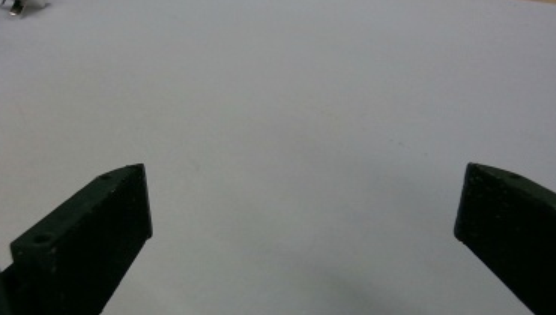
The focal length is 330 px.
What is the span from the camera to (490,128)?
0.630 ft

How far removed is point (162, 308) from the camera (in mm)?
132

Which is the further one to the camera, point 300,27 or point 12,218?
point 300,27

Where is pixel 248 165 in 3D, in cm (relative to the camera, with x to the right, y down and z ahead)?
(-1.7, 0.5, 18.2)

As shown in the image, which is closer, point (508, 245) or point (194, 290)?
point (508, 245)

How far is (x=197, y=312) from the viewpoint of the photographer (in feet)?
0.428

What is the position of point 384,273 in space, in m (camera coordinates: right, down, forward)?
(0.045, 0.049, 0.138)

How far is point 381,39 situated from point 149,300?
0.247m

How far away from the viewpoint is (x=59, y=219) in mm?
65

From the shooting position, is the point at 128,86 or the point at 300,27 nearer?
the point at 128,86

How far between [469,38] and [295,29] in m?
0.142

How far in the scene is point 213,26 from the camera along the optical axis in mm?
298

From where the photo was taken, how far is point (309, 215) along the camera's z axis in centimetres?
15.9

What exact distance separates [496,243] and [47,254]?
9.2 cm

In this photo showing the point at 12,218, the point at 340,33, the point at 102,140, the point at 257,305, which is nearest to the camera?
the point at 257,305

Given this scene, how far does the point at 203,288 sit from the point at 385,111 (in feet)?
0.483

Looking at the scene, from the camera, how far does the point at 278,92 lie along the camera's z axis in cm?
22.5

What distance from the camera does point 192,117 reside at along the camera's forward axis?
211 mm

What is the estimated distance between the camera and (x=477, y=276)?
0.135 metres

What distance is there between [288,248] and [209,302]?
4.0 cm

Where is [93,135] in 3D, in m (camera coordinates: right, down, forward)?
(-0.118, -0.014, 0.205)

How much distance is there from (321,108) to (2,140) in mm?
208

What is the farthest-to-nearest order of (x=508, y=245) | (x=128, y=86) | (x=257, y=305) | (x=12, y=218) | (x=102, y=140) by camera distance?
(x=128, y=86), (x=102, y=140), (x=12, y=218), (x=257, y=305), (x=508, y=245)
